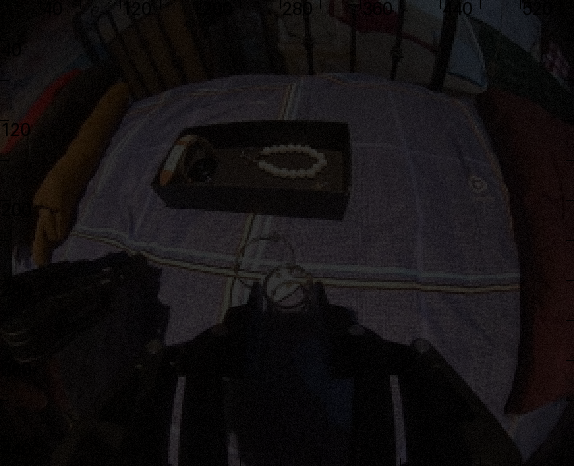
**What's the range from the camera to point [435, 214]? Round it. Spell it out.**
nineteen centimetres

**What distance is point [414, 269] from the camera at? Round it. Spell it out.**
seventeen centimetres

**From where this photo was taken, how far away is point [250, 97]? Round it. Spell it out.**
thirty-one centimetres

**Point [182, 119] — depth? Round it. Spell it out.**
thirty-one centimetres

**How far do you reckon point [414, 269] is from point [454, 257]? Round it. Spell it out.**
five centimetres

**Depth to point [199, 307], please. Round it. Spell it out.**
seventeen centimetres

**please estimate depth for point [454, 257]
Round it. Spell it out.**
seventeen centimetres

